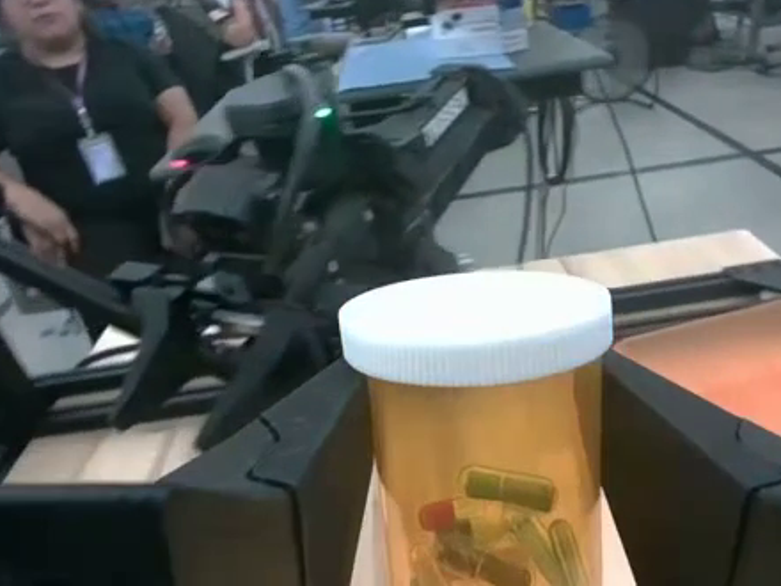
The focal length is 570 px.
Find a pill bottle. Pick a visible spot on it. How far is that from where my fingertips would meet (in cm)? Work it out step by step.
Where the fingertips would meet: at (482, 366), depth: about 10.9 cm
Pill bottle: at (478, 347), depth: about 7.6 cm
Forward = object depth - fingertip depth = 7.6 - 10.9 = -3.3 cm
Right of the fingertips: about -0.4 cm
Down from the fingertips: about -0.8 cm
Total distance = sqrt(forward^2 + right^2 + down^2) = sqrt((-3.3)^2 + (-0.4)^2 + (-0.8)^2) = 3.4 cm
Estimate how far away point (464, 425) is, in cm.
7.9
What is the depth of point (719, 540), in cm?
6.2
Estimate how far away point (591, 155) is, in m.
3.349
